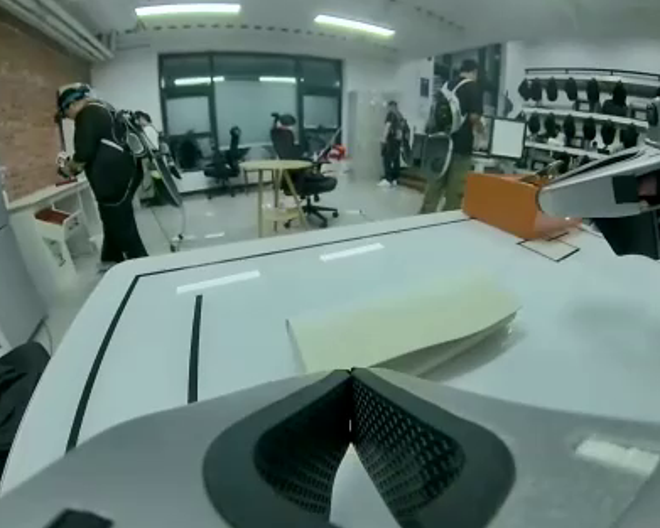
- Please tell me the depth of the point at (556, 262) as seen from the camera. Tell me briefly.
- The depth of the point at (556, 262) is 0.26 m.
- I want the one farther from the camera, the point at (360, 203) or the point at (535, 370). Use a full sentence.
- Between the point at (535, 370) and the point at (360, 203), the one that lies farther from the camera is the point at (360, 203).
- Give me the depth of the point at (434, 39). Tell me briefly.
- The scene depth at the point at (434, 39) is 3.19 m.
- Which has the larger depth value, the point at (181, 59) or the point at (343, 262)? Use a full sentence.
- Between the point at (181, 59) and the point at (343, 262), the greater distance from the camera belongs to the point at (181, 59).
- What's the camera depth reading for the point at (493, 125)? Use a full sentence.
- The image puts the point at (493, 125) at a depth of 2.11 m.
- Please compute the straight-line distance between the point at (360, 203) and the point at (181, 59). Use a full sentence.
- The direct distance between the point at (360, 203) and the point at (181, 59) works out to 3.92 m.
